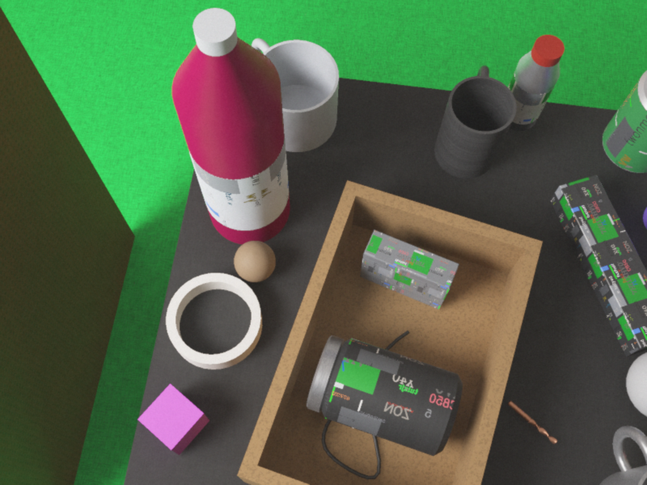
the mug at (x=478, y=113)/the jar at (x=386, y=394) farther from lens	the mug
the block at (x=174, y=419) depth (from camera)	693 mm
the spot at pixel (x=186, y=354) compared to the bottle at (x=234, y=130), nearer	the bottle at (x=234, y=130)
